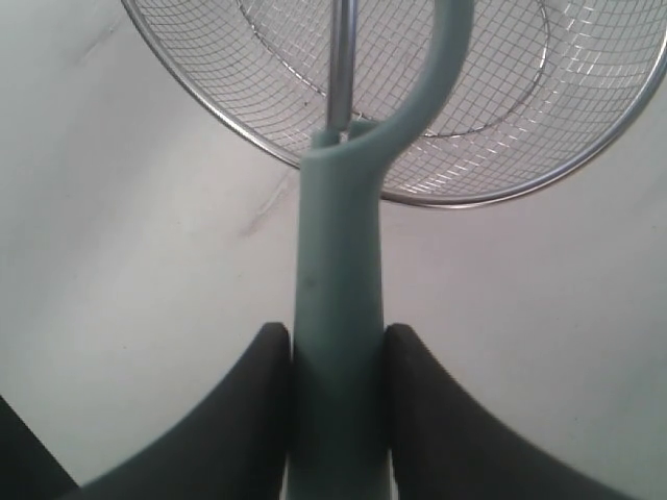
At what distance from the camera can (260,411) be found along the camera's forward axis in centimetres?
8.4

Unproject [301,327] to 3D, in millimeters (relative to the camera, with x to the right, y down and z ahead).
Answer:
(-6, 20, 105)

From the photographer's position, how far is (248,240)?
329 millimetres

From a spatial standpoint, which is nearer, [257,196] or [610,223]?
[610,223]

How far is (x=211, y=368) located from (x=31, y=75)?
25.1cm

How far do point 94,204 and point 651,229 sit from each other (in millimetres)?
344

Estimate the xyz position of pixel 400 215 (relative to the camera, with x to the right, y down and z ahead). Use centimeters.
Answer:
(4.0, -0.8, 30.4)

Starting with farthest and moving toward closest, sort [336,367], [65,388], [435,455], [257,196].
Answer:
1. [65,388]
2. [257,196]
3. [336,367]
4. [435,455]

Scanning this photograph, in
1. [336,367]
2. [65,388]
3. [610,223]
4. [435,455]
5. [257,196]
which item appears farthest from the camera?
[65,388]

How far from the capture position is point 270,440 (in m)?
0.092

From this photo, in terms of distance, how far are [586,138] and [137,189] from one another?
0.275 m

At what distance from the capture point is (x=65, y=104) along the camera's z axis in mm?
370

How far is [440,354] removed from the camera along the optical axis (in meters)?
0.295

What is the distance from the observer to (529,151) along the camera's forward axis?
25.7 centimetres

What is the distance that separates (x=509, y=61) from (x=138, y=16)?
20.4cm

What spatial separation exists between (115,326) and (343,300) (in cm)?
29.7

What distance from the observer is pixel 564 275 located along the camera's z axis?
27.9 centimetres

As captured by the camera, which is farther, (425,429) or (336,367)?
(336,367)

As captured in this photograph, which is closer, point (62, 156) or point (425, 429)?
point (425, 429)

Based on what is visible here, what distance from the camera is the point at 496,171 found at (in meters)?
0.259

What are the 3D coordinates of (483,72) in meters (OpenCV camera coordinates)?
(0.085, -0.088, 0.291)

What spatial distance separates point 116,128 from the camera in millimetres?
358

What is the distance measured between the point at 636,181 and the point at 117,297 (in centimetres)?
32.5
